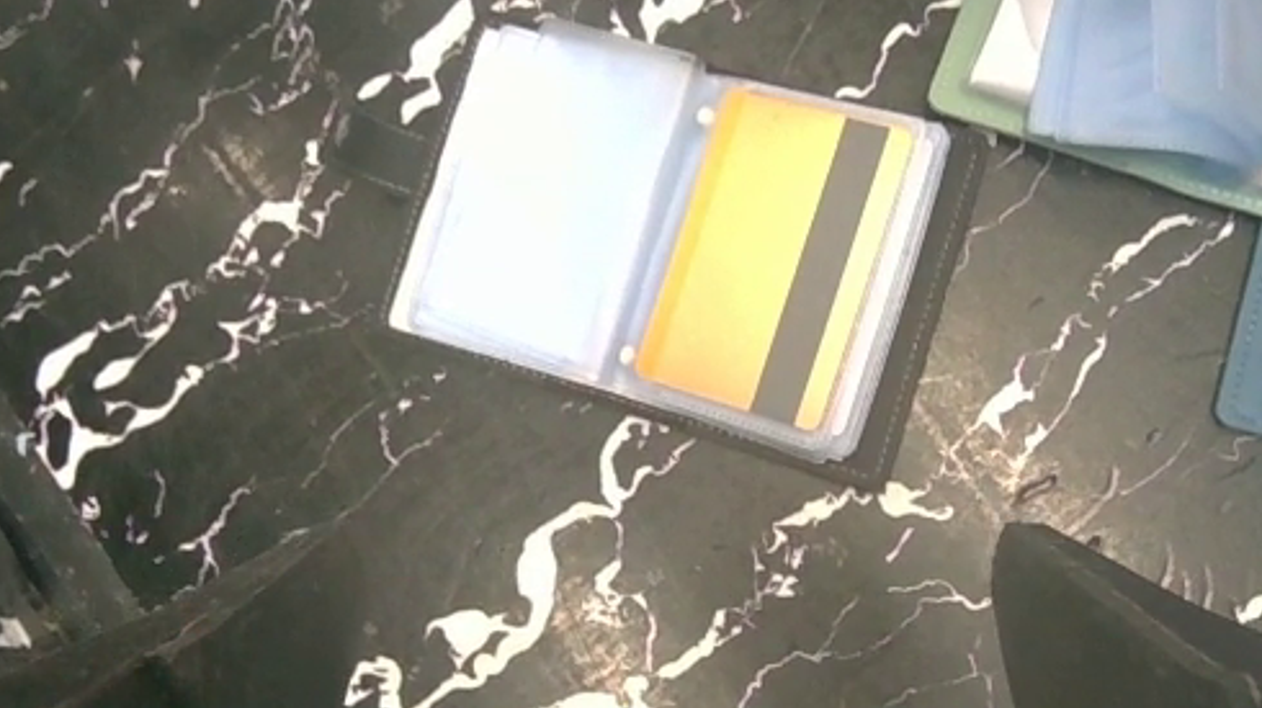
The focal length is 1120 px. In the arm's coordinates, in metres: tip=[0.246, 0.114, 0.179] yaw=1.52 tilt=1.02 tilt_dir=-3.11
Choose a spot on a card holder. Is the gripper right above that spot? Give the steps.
Card holder: pixel (686, 225)
Spot straight below the gripper: (759, 551)
Gap right in the image ≈ -0.018 m
Gap up in the image ≈ 0.090 m
Image right, in the arm's axes = (cos(yaw), sin(yaw)) = (cos(1.52), sin(1.52)) = (0.051, 0.999)
Image up, in the arm's axes = (-sin(yaw), cos(yaw)) = (-0.999, 0.051)
Move = gap right * image right + gap up * image up = -0.018 * (0.051, 0.999) + 0.090 * (-0.999, 0.051) = (-0.091, -0.013) m
Target = tip + move = (0.246, 0.114) + (-0.091, -0.013) = (0.155, 0.101) m
Distance to move = sqrt((-0.091)^2 + (-0.013)^2) = 0.092 m
Lined up (within 0.02 m)? 0.092 >= 0.02, so no
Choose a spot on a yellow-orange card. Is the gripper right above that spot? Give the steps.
Yellow-orange card: pixel (799, 173)
Spot straight below the gripper: (759, 551)
Gap right in the image ≈ 0.014 m
Gap up in the image ≈ 0.103 m
Image right, in the arm's axes = (cos(yaw), sin(yaw)) = (cos(1.52), sin(1.52)) = (0.051, 0.999)
Image up, in the arm's axes = (-sin(yaw), cos(yaw)) = (-0.999, 0.051)
Move = gap right * image right + gap up * image up = 0.014 * (0.051, 0.999) + 0.103 * (-0.999, 0.051) = (-0.102, 0.019) m
Target = tip + move = (0.246, 0.114) + (-0.102, 0.019) = (0.144, 0.133) m
Distance to move = sqrt((-0.102)^2 + 0.019^2) = 0.104 m
Lined up (within 0.02 m)? 0.104 >= 0.02, so no
